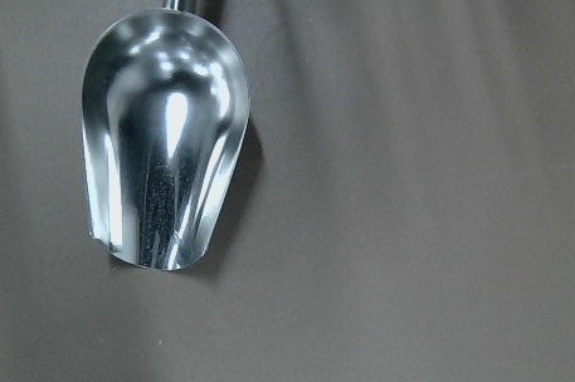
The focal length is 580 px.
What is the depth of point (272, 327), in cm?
36.1
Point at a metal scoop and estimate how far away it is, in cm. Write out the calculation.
Pixel: (165, 152)
Opposite edges: (82, 118), (248, 118)
Size in pixels = 248 - 82 = 166 px
Actual size ≈ 9.5 cm
Depth = focal length * actual size / size in pixels = 580 * 9.5 / 166 = 33.2 cm
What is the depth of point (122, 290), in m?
0.361
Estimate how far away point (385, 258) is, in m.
0.365
